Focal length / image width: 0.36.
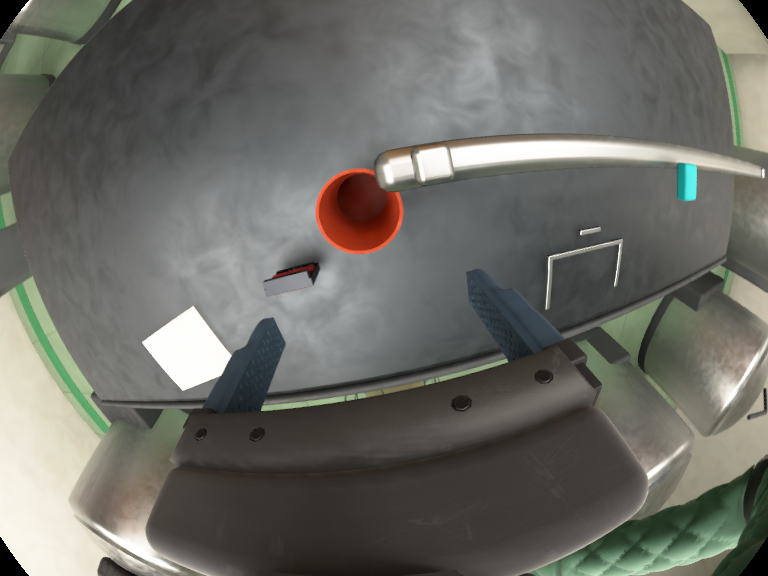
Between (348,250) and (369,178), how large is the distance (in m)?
0.125

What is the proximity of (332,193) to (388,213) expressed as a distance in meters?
0.060

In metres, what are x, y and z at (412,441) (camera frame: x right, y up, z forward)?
(0.006, -0.031, 0.050)

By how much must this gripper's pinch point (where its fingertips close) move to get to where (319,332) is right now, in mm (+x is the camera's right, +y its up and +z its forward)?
(-86, -52, 237)

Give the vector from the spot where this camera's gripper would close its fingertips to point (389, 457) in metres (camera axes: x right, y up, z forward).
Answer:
(0.009, -0.021, -0.105)

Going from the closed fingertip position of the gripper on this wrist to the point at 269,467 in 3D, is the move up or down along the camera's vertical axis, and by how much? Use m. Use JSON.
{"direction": "down", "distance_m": 0.027}

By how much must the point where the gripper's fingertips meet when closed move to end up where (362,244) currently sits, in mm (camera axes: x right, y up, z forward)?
(-11, 50, 83)

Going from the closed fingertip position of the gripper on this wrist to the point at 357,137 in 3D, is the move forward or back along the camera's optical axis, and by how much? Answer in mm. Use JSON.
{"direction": "forward", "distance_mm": 132}

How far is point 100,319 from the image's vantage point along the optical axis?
0.357 m

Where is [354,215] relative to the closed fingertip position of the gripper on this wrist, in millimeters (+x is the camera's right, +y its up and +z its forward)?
(-27, 98, 163)

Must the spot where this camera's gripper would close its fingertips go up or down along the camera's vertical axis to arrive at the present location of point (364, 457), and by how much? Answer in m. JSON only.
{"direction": "down", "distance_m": 0.022}

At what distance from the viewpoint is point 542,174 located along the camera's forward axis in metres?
0.309

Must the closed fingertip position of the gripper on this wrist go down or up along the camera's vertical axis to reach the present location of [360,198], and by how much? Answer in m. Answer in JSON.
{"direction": "up", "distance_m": 0.116}

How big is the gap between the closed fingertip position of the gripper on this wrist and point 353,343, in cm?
26.1

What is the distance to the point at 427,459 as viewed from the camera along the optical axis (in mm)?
46

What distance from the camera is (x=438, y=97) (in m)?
0.267

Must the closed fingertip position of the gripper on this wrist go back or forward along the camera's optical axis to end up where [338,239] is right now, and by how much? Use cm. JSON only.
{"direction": "forward", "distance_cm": 7.7}

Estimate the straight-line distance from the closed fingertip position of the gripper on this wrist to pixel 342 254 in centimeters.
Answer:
20.4

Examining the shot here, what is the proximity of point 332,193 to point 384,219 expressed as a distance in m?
0.059

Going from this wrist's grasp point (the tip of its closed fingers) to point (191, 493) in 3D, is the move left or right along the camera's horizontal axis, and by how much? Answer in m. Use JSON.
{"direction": "left", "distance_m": 0.037}
